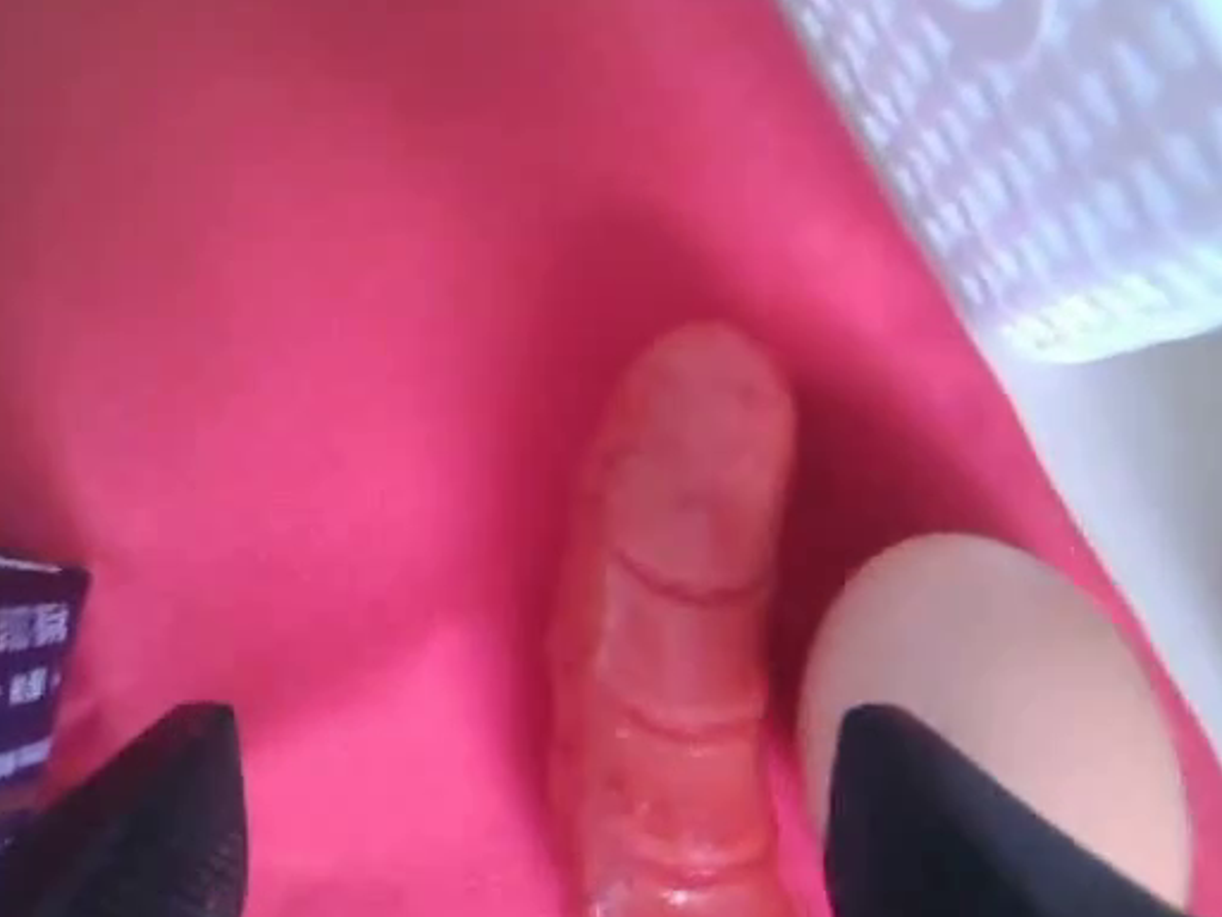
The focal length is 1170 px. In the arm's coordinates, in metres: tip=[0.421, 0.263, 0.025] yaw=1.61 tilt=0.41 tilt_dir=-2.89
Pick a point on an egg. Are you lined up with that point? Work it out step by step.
Egg: at (994, 700)
Spot straight below the gripper: (560, 746)
Gap right in the picture: about 0.047 m
Gap up in the picture: about 0.009 m
Picture right, in the arm's axes = (cos(yaw), sin(yaw)) = (cos(1.61), sin(1.61)) = (-0.039, 0.999)
Picture up, in the arm's axes = (-sin(yaw), cos(yaw)) = (-0.999, -0.039)
Move = gap right * picture right + gap up * picture up = 0.047 * (-0.039, 0.999) + 0.009 * (-0.999, -0.039) = (-0.011, 0.047) m
New position = tip + move = (0.421, 0.263) + (-0.011, 0.047) = (0.410, 0.310) m
Length of the move = sqrt((-0.011)^2 + 0.047^2) = 0.048 m
Lined up (within 0.02 m)? 0.048 >= 0.02, so no
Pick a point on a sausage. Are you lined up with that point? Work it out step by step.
Sausage: at (681, 700)
Spot straight below the gripper: (560, 746)
Gap right in the picture: about 0.015 m
Gap up in the picture: about 0.006 m
Picture right, in the arm's axes = (cos(yaw), sin(yaw)) = (cos(1.61), sin(1.61)) = (-0.039, 0.999)
Picture up, in the arm's axes = (-sin(yaw), cos(yaw)) = (-0.999, -0.039)
Move = gap right * picture right + gap up * picture up = 0.015 * (-0.039, 0.999) + 0.006 * (-0.999, -0.039) = (-0.007, 0.015) m
New position = tip + move = (0.421, 0.263) + (-0.007, 0.015) = (0.414, 0.278) m
Length of the move = sqrt((-0.007)^2 + 0.015^2) = 0.017 m
Lined up (within 0.02 m)? 0.017 < 0.02, so yes
